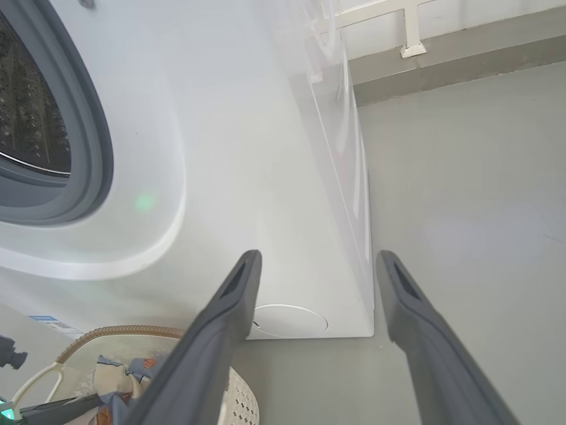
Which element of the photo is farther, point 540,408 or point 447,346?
point 540,408

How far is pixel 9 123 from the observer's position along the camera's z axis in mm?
463

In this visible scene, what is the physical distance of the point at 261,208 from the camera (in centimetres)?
22.2

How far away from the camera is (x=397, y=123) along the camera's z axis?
0.70 m

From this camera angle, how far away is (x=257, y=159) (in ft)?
0.63

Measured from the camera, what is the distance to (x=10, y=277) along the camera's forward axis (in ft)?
1.30

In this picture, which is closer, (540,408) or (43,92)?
(540,408)

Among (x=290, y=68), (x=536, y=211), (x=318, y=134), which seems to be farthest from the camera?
(x=536, y=211)

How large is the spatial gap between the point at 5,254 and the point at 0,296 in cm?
13.2

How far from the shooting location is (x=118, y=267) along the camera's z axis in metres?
0.34

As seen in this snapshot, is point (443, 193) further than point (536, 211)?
Yes

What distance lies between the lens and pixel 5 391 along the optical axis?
573 mm

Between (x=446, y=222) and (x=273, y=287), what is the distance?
33.6cm

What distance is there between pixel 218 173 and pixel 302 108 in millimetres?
75

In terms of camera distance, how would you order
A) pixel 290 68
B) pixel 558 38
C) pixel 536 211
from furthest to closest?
pixel 558 38 → pixel 536 211 → pixel 290 68

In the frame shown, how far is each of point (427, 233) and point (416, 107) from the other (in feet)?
1.34

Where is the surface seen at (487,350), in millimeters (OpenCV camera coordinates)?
(247, 167, 322)

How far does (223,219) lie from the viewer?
0.24 m

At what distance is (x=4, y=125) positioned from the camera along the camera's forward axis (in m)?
0.45

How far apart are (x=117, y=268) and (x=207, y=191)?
199 millimetres

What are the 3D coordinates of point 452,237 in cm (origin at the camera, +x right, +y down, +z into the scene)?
(27.6, 4.1, 44.5)

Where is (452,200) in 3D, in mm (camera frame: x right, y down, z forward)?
(306, -20, 493)

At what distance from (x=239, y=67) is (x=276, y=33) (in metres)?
0.03
